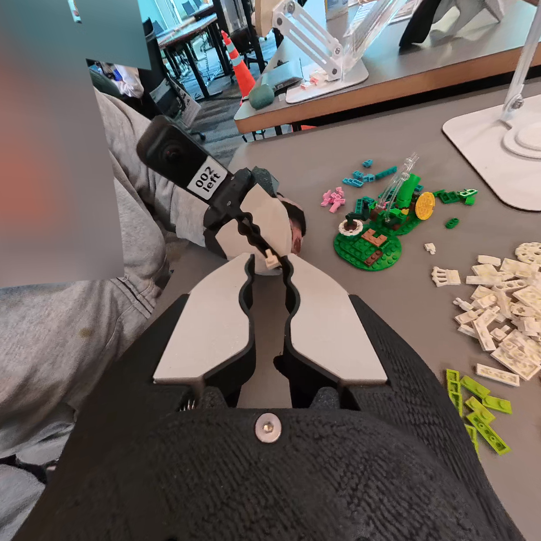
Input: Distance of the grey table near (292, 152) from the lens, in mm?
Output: The grey table near (292, 152) sits about 466 millimetres away.
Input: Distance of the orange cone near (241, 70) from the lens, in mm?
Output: The orange cone near (241, 70) sits about 2547 millimetres away.
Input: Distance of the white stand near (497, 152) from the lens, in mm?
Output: The white stand near (497, 152) sits about 300 millimetres away.
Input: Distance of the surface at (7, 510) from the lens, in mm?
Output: The surface at (7, 510) sits about 191 millimetres away.
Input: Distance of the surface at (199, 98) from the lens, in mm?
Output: The surface at (199, 98) sits about 3814 millimetres away.
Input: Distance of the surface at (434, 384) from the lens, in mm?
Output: The surface at (434, 384) sits about 62 millimetres away.
